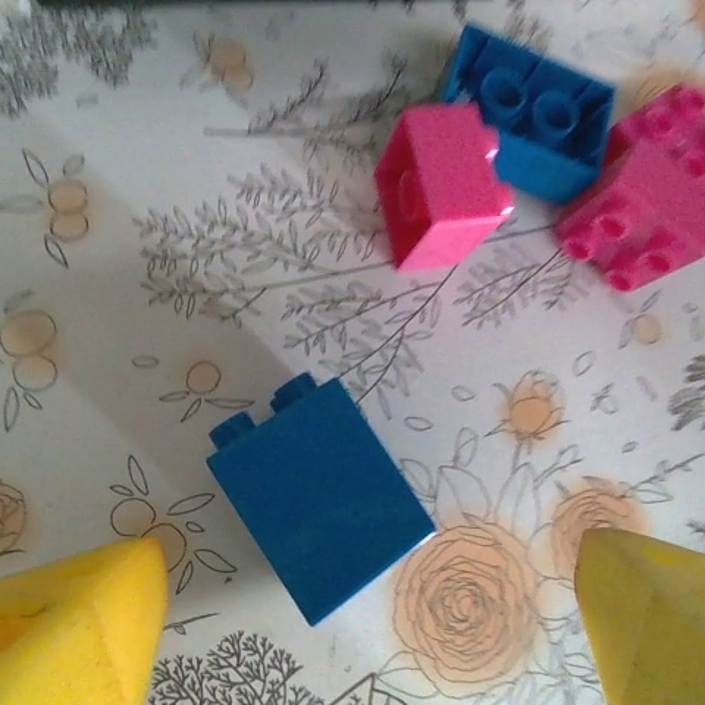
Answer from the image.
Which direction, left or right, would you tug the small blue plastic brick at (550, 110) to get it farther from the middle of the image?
right
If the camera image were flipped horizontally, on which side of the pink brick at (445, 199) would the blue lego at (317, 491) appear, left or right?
right
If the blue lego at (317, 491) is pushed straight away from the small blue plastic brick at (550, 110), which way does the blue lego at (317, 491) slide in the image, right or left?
left
